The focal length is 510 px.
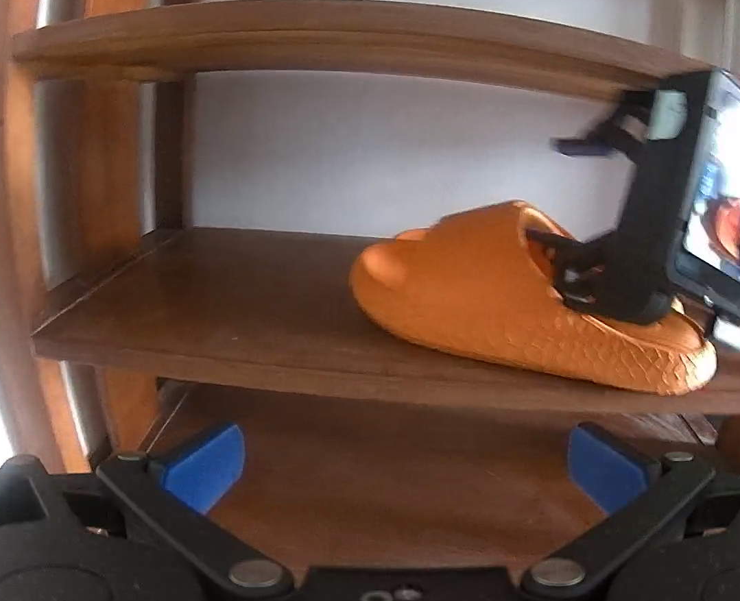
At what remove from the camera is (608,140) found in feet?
1.038

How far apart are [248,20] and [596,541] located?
25.1 cm

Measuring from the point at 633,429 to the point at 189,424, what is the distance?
0.510m

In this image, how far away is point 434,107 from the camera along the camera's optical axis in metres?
0.521

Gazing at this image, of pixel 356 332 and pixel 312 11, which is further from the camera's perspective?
pixel 356 332

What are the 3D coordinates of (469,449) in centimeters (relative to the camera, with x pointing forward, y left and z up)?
(51.5, -10.2, -15.5)

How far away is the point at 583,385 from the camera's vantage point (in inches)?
11.28

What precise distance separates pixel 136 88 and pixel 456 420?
48.2 cm

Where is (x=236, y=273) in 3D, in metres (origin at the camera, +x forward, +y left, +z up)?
(0.428, 0.113, 0.023)

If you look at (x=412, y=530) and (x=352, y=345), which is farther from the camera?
(x=412, y=530)

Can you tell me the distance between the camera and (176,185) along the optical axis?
1.763 ft

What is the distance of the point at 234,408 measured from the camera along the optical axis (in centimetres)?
55.9

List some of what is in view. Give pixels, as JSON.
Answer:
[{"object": "orange slide sandal", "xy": [487, 290]}]

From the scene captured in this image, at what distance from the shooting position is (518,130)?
20.55 inches

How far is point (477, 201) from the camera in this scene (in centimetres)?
55.4

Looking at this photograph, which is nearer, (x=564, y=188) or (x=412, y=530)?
(x=412, y=530)

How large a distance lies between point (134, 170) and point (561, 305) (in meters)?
0.389

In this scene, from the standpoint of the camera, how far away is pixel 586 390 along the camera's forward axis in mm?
284
